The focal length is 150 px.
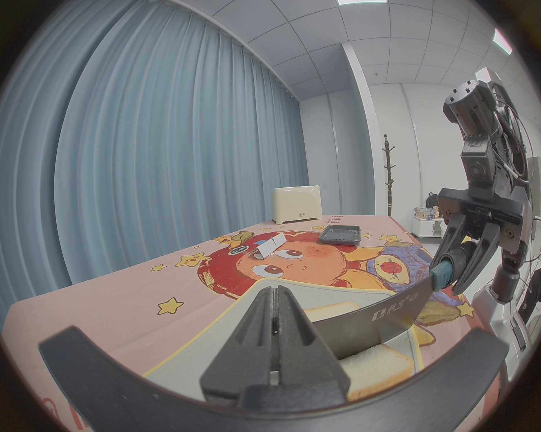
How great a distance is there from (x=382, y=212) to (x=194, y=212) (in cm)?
181.0

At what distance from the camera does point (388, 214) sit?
189.9 centimetres

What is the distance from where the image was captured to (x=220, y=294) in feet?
0.621

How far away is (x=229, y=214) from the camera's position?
1.253 m

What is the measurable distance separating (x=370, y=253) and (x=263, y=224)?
47.0 centimetres

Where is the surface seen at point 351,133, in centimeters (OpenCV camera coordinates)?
(150.2, -151.0, 227.1)

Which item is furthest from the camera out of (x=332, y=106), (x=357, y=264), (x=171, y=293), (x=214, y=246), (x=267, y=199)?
(x=332, y=106)

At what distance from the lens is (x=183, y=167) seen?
2.793 ft

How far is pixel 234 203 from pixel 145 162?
76.1 cm

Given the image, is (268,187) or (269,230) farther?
(268,187)

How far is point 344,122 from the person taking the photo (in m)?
2.298

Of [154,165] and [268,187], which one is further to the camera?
[268,187]

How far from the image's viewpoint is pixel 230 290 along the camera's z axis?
198mm

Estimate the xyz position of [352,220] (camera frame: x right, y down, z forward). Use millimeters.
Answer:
(359, 21, 587)

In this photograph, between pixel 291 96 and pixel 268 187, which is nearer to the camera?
pixel 268 187

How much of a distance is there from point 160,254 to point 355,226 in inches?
39.15

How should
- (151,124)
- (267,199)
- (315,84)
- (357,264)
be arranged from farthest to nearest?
(315,84)
(267,199)
(151,124)
(357,264)

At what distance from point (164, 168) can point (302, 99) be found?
3.159 meters

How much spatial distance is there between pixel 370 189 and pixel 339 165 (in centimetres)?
112.4

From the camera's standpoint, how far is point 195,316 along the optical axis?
5.61 inches

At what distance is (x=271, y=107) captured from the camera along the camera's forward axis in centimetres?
174.0

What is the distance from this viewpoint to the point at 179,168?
828mm

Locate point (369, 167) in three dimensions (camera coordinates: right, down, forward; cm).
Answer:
(122.4, -58.4, 153.0)
